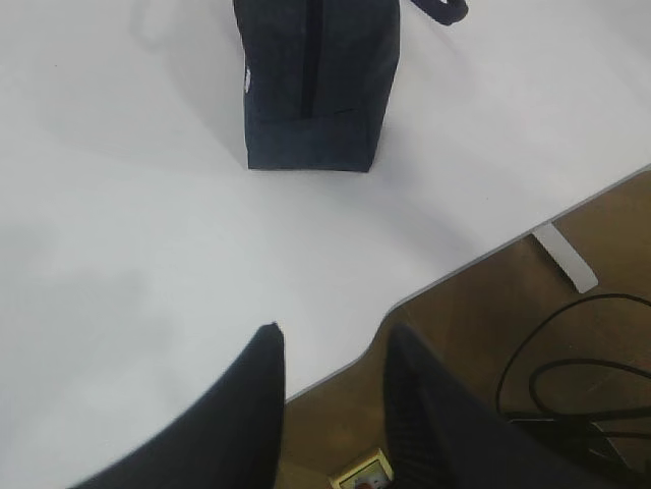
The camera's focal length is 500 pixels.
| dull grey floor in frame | False. |
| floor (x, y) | (478, 317) |
